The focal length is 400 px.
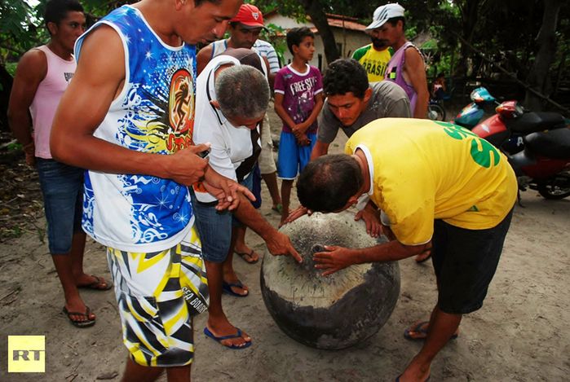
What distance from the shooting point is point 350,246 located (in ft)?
7.87

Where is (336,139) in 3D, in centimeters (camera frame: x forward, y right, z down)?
(809, 105, -105)

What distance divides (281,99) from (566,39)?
1192 cm

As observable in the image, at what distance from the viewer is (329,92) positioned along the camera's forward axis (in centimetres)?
253

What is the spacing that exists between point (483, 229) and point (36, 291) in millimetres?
3464

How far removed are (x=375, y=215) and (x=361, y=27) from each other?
20.7 m

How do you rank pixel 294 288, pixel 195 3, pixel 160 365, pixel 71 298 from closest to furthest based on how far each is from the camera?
pixel 195 3
pixel 160 365
pixel 294 288
pixel 71 298

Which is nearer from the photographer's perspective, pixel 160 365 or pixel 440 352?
pixel 160 365

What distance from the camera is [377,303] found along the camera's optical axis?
2352 millimetres

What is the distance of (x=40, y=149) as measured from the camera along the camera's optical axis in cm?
264

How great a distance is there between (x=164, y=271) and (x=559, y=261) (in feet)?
12.5

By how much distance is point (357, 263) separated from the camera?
2172mm

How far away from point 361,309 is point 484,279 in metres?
0.69

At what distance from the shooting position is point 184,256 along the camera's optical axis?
1.71 metres

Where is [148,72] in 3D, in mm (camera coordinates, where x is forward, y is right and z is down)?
(1400, -480, -417)

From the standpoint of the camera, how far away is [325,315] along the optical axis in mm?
2268

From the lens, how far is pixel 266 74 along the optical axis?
2.88 meters

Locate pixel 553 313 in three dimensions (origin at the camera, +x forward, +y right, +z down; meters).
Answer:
(3.04, 2.06, 0.94)

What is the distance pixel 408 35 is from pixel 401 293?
20.4m

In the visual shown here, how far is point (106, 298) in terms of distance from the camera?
3248mm

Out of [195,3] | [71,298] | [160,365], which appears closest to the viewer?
[195,3]

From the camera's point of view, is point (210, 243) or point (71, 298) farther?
point (71, 298)

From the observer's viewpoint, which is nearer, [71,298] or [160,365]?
[160,365]
